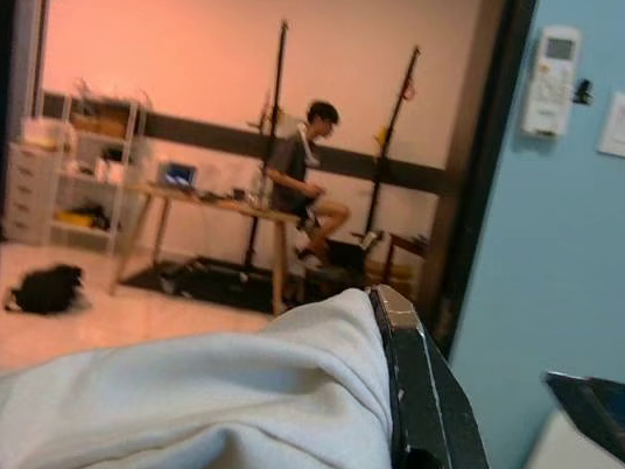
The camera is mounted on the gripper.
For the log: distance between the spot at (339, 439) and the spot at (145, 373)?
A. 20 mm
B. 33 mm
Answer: B. 33 mm
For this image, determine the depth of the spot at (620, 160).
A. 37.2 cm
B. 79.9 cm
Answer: B. 79.9 cm
